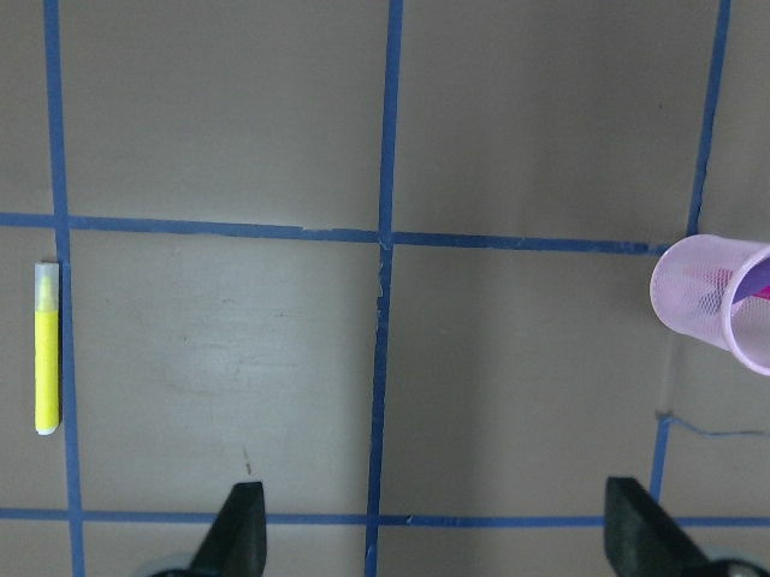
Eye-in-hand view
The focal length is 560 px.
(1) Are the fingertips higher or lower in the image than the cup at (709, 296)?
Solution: lower
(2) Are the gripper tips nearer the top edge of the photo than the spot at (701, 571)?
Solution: yes
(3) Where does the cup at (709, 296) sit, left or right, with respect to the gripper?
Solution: right
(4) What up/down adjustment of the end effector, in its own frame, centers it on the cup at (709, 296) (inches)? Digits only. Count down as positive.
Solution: -1.2
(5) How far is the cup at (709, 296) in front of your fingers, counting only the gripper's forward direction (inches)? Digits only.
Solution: 9.0
